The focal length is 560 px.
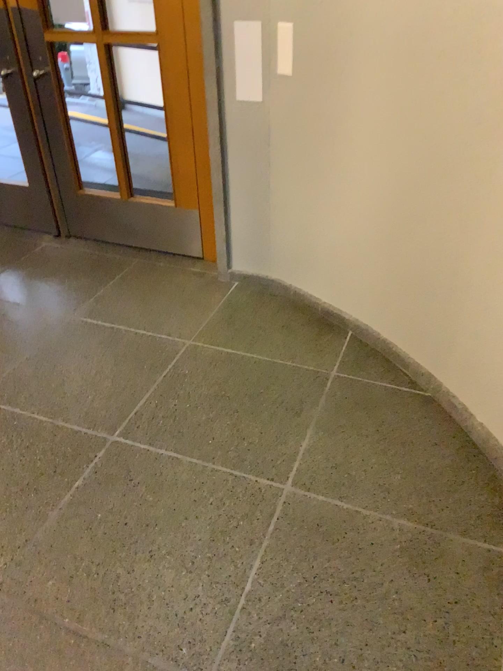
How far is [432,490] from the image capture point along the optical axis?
6.43 ft

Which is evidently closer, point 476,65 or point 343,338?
point 476,65

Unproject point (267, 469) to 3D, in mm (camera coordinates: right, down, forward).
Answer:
(63, 524, 2066)

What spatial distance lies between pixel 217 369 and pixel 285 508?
822mm

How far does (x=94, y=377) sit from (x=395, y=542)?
1.47 m

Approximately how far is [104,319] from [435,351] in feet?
5.46

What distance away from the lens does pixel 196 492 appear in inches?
78.3

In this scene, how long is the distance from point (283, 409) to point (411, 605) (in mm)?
912

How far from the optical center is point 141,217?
3.42 m

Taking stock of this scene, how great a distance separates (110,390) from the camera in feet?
8.05

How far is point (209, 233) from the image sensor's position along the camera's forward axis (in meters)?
3.27

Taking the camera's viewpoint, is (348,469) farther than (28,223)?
No

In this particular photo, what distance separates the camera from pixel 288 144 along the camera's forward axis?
2.61 meters

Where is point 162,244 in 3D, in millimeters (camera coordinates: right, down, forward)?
(-544, -522, 3434)

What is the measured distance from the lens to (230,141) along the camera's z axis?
2762 mm

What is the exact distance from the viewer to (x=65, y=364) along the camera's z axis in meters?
2.62

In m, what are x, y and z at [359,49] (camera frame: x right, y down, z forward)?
(0.42, -1.07, 2.13)

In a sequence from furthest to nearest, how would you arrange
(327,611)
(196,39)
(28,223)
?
(28,223), (196,39), (327,611)

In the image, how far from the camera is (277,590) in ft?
5.50

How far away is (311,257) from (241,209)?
476 mm

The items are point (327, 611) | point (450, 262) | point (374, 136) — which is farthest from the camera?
point (374, 136)

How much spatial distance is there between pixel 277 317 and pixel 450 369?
0.99 meters

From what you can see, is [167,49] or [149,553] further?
[167,49]
